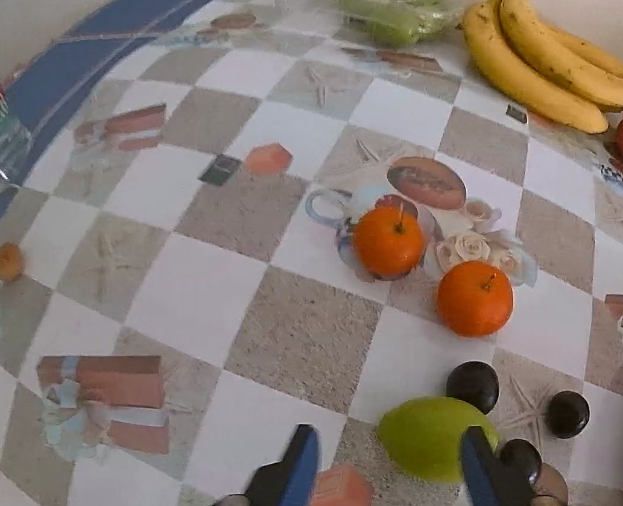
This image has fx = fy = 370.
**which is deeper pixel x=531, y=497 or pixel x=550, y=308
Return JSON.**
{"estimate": "pixel x=550, y=308"}

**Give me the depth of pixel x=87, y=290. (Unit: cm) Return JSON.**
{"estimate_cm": 20.2}

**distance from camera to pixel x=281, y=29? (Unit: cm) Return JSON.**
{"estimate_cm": 33.9}

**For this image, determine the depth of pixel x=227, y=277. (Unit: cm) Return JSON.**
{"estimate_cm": 20.3}

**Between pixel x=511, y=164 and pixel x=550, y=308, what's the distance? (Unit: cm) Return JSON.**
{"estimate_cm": 11.6}

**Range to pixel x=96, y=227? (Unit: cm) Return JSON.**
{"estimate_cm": 22.4}

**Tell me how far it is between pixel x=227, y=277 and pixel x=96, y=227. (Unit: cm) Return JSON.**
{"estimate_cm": 10.9}

